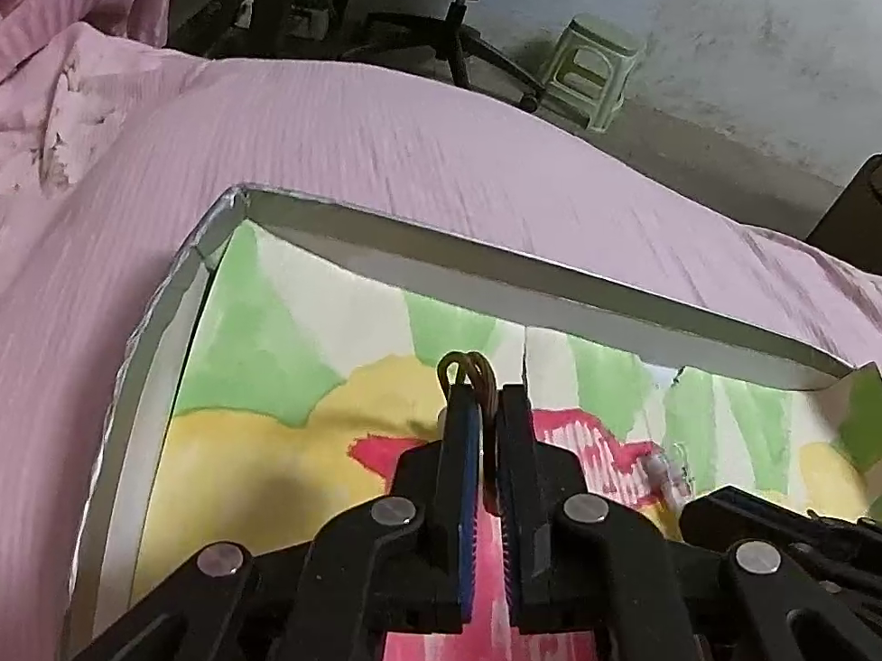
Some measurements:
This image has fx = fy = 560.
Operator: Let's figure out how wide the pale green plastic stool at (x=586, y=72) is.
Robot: 26.1 centimeters
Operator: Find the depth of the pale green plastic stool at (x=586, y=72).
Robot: 173.7 centimeters
